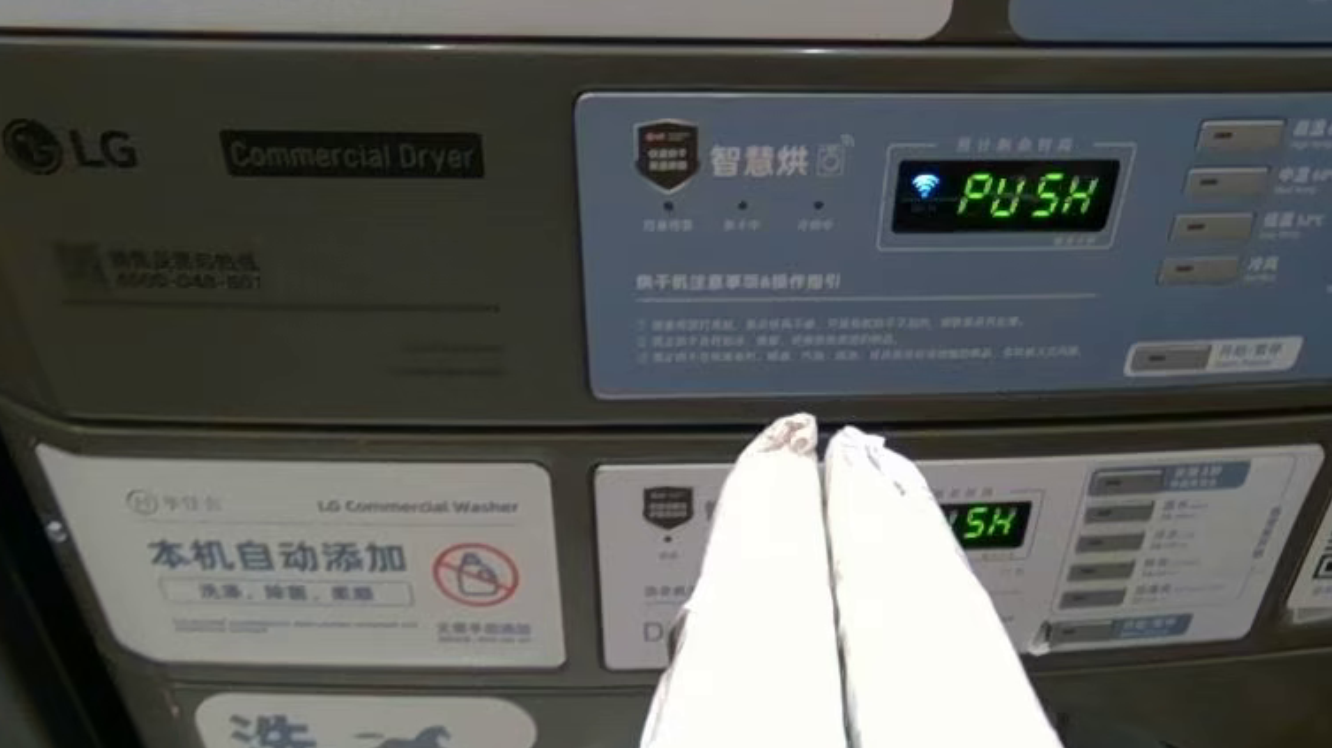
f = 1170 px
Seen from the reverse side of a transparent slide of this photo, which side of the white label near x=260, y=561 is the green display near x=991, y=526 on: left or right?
Left
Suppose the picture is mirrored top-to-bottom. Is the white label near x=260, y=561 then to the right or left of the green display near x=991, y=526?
Left
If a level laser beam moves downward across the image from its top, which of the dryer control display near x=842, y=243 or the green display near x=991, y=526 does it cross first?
The dryer control display
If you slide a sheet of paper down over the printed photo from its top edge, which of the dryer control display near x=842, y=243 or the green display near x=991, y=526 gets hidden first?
The dryer control display
